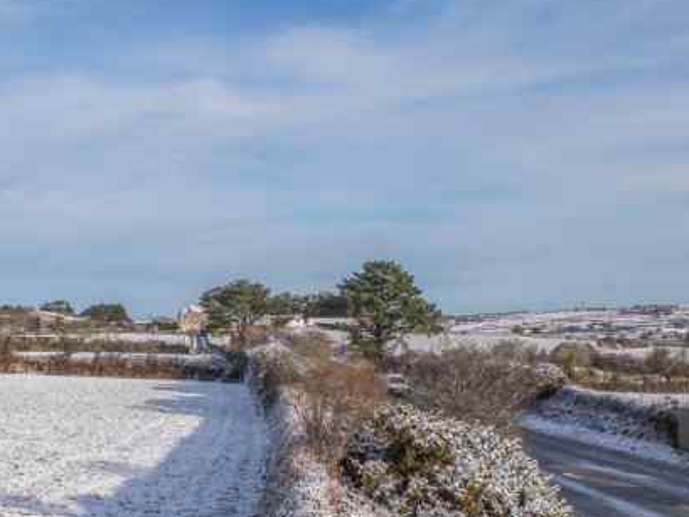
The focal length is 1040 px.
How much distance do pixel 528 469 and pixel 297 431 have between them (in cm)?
657

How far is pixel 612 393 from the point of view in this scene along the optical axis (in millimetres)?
62676

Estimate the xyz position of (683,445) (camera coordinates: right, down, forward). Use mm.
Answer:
(14735, 8192, 47032)

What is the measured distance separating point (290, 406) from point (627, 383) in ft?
159

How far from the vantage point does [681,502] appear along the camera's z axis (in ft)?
98.8

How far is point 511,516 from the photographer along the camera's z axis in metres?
17.9

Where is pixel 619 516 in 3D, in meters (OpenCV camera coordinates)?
(6.72, 6.35, 26.29)

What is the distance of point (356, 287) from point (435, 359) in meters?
45.0

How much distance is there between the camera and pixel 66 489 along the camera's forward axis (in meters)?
20.9

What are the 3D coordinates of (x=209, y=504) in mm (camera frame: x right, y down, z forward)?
(-2678, 4899, 20576)

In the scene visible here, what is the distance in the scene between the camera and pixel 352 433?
20945 millimetres

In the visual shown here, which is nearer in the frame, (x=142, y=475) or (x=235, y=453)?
(x=142, y=475)

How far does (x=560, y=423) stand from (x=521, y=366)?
2747 cm

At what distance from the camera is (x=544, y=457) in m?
43.1

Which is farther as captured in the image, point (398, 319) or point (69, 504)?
point (398, 319)

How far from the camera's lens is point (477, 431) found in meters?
20.3

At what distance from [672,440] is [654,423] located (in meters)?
2.32

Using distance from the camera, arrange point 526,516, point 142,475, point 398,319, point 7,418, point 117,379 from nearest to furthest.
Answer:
point 526,516 → point 142,475 → point 7,418 → point 117,379 → point 398,319

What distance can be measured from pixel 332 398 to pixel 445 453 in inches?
182

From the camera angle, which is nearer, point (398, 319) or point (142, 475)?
point (142, 475)

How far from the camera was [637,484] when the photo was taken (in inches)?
1359

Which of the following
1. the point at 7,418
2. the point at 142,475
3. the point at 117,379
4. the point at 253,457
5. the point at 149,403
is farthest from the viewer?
the point at 117,379

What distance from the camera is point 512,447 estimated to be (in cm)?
2013
